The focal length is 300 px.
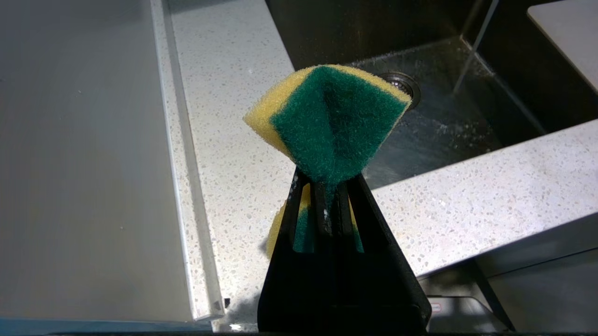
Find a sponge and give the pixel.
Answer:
[334, 121]

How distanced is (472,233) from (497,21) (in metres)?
0.574

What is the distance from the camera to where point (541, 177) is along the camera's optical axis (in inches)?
13.09

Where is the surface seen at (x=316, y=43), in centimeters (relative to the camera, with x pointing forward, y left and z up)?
(66.0, -3.8, 28.0)

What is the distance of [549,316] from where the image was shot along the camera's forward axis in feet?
2.535

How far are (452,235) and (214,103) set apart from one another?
1.060ft

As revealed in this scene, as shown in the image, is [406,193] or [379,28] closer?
[406,193]

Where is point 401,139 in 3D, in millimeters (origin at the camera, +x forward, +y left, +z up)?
(613, -205, 66)

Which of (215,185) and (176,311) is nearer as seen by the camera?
(176,311)

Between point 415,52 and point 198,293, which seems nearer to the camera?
point 198,293

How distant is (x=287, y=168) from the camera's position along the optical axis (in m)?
0.351

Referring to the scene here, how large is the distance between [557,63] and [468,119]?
0.637 feet

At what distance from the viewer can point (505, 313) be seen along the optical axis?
2.982ft

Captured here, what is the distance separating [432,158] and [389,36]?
308 millimetres

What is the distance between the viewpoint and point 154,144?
0.280 m

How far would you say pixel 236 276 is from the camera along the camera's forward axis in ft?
0.974

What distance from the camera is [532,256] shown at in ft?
2.572

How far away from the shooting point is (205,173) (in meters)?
0.352
